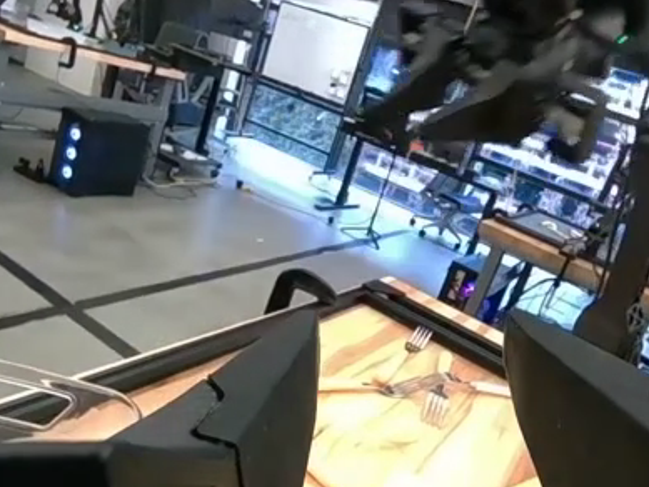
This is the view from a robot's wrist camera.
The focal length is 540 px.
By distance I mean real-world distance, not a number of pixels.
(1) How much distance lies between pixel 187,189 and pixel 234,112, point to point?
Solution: ~1.62 meters
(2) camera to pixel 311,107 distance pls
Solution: ~5.15 meters
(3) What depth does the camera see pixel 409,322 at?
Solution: ~0.86 meters
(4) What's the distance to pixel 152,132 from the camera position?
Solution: ~3.60 meters
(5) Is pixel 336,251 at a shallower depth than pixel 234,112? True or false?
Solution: true
